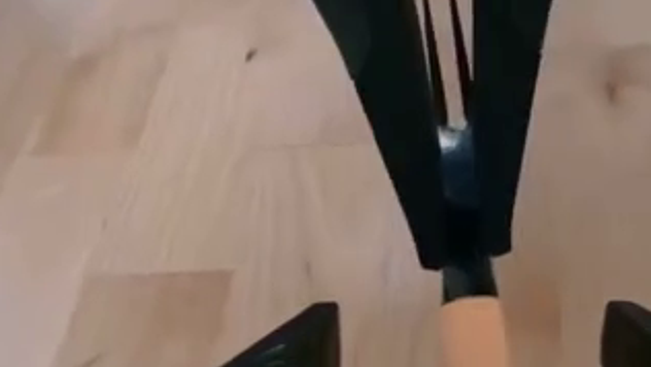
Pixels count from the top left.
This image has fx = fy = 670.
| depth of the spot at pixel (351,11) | 10.6 cm |
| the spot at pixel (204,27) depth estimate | 27.4 cm |
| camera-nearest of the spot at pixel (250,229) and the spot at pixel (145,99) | the spot at pixel (250,229) |
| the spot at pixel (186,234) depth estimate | 21.2 cm |
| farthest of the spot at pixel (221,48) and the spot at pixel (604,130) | the spot at pixel (221,48) |
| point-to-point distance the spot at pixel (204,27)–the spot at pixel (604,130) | 16.0 cm |
